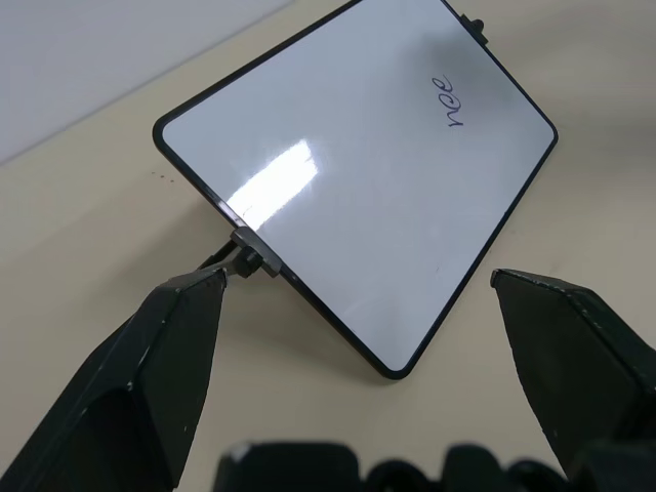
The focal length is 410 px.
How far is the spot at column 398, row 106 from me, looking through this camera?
28.6 cm
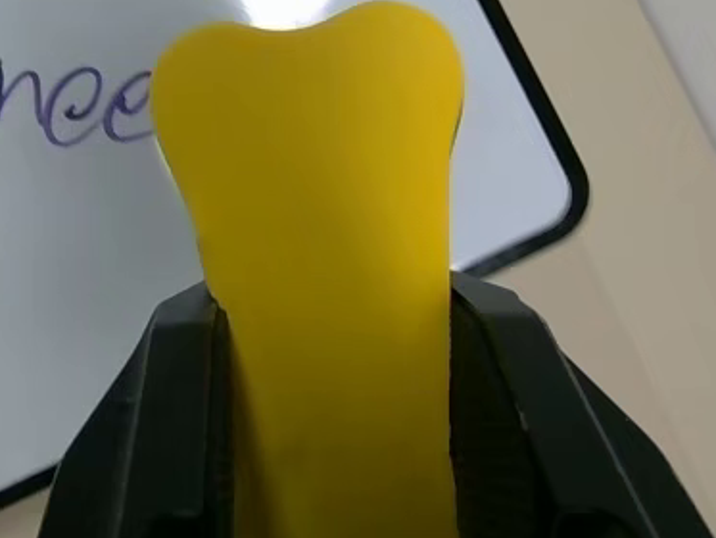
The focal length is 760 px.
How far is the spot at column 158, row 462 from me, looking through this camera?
6.3 cm
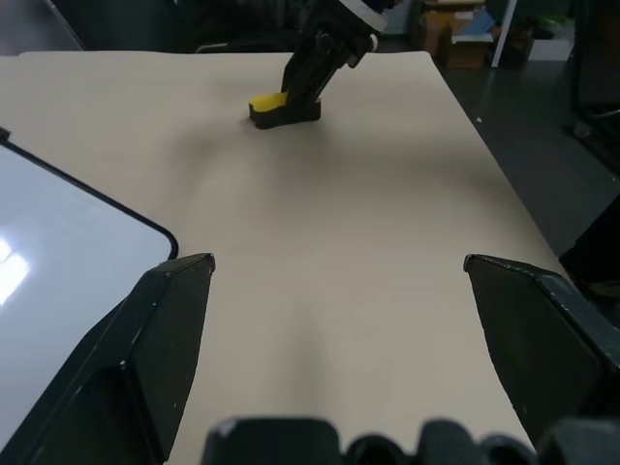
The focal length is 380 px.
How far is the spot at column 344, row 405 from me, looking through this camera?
18.7 cm
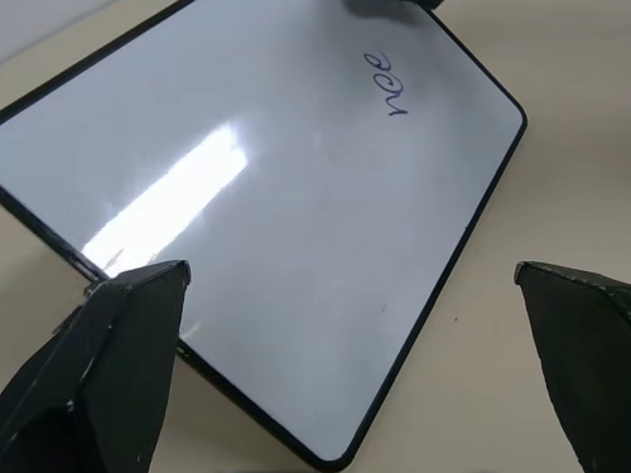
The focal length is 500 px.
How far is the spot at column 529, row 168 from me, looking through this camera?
33.2 cm
